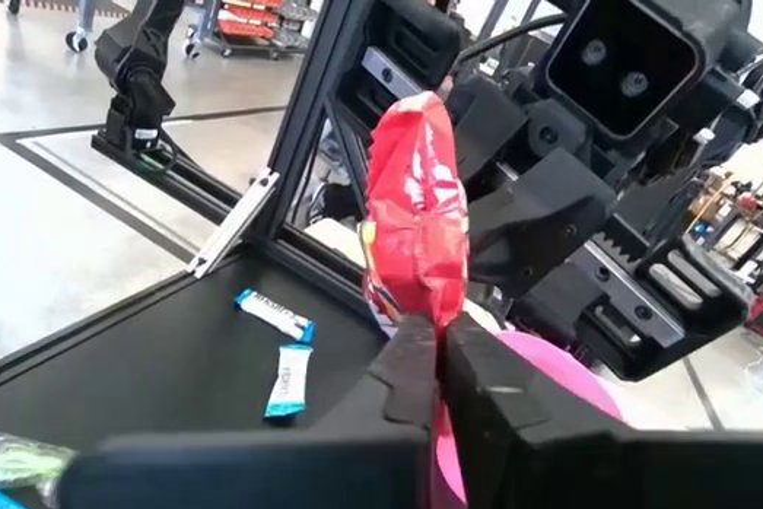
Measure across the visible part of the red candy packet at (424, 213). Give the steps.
Actual size ≈ 2.2 cm
Opposite edges: (368, 213), (466, 213)
Size in the image = 466 − 368 = 98 px
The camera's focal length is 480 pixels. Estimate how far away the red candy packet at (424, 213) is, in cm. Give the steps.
Depth = focal length × actual size ÷ size in the image = 480 × 2.2 ÷ 98 = 10.8 cm
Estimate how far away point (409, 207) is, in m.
0.107
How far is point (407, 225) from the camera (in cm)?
10.6
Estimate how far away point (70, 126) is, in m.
2.333
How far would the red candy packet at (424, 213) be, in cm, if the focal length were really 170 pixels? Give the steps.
Depth = focal length × actual size ÷ size in the image = 170 × 2.2 ÷ 98 = 3.8 cm
